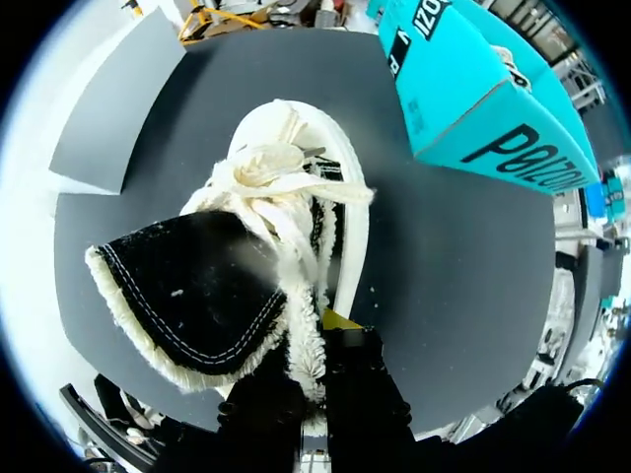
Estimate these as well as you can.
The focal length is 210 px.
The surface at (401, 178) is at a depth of 0.21 m.
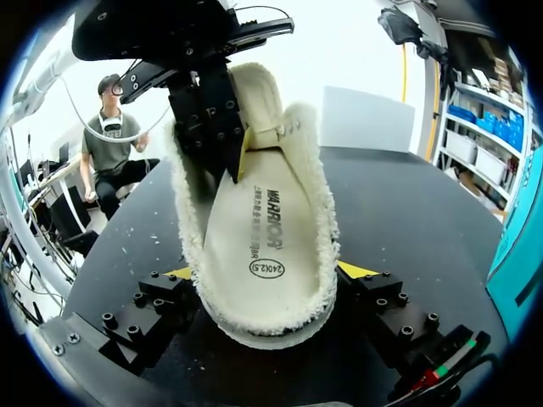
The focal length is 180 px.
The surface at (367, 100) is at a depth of 0.32 m.
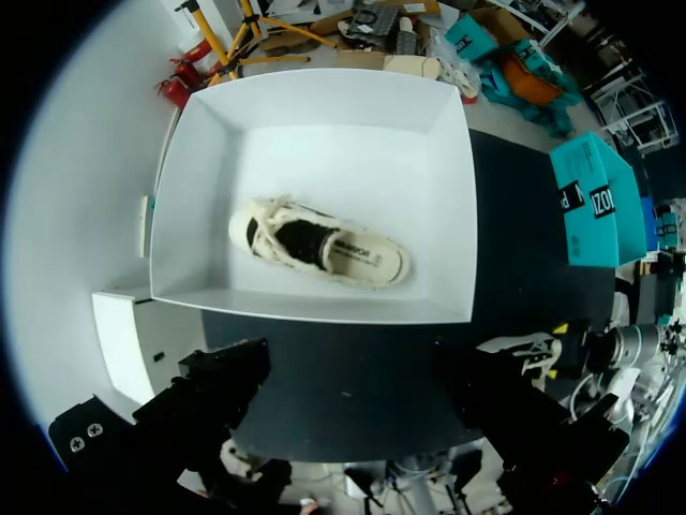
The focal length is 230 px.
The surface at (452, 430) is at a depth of 0.35 m.
